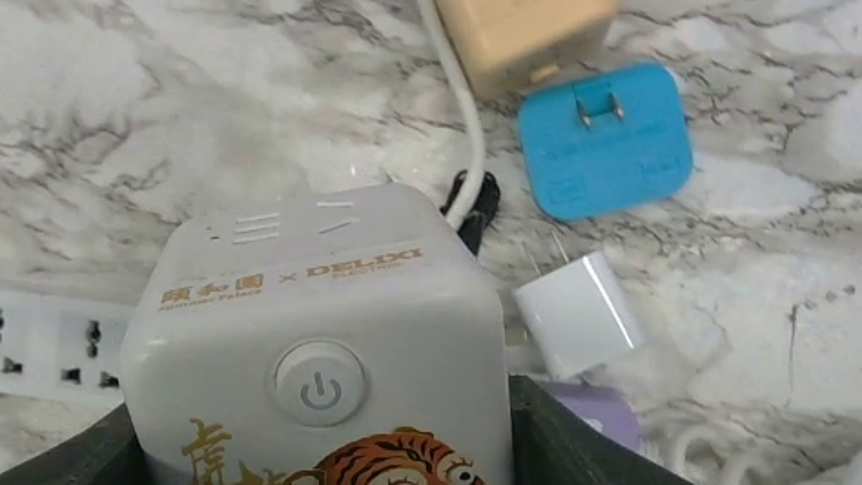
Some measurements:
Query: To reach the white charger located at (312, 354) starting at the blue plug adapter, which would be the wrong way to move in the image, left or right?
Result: right
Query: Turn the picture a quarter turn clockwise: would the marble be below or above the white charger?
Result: above
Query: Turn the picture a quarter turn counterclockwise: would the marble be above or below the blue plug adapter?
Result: below
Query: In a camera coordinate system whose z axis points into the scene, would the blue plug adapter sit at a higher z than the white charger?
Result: yes
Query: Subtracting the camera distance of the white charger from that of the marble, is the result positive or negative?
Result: positive
